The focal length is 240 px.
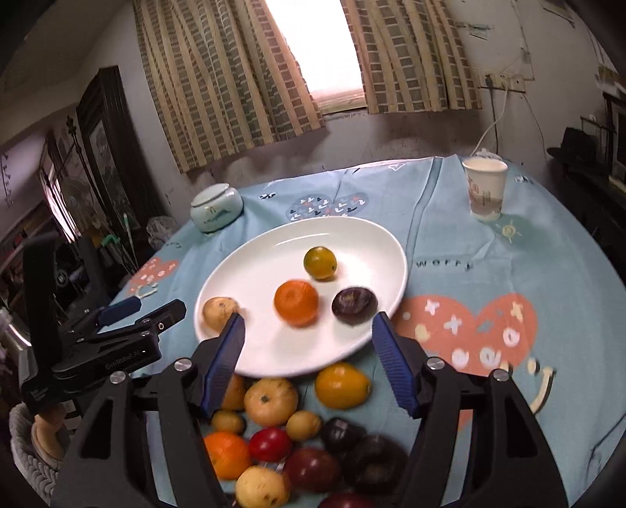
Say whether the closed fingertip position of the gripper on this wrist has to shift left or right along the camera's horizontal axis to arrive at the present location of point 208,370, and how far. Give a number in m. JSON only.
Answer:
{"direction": "left", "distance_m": 0.037}

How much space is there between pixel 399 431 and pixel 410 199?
0.37 metres

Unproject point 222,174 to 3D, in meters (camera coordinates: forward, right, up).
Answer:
(1.247, -0.496, 0.459)

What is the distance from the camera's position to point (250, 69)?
0.75 meters

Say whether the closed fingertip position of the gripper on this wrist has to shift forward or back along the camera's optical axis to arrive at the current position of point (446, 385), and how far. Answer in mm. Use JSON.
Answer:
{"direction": "back", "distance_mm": 69}

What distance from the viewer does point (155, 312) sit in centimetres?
16.0

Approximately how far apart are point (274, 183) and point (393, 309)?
0.57 metres

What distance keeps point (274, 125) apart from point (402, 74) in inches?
22.04

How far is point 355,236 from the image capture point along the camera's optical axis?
32.5cm

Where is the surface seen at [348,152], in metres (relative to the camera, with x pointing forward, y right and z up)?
(1.015, 0.172, 0.468)

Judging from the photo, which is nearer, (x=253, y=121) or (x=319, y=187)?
(x=319, y=187)

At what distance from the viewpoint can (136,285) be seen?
17.26 inches

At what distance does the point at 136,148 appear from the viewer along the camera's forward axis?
3.938 feet

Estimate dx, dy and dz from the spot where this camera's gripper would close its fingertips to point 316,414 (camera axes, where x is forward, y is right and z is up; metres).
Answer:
(0.028, 0.004, -0.087)

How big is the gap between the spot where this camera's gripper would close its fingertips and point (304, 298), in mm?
106

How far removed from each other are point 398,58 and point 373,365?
3.009ft

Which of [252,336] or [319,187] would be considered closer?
[252,336]

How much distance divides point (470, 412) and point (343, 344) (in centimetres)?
13.1

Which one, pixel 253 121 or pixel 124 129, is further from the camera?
pixel 124 129

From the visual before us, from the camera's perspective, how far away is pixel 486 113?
0.68m

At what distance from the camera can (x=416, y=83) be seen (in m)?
0.62

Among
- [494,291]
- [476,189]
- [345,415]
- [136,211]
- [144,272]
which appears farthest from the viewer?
[136,211]

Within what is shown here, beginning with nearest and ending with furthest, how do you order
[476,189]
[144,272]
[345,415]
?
1. [345,415]
2. [476,189]
3. [144,272]

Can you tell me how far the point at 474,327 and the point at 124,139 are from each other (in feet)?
6.11

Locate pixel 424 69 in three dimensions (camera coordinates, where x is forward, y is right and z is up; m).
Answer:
(0.571, 0.392, 0.637)

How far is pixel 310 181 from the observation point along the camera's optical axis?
597mm

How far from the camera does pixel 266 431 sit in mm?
144
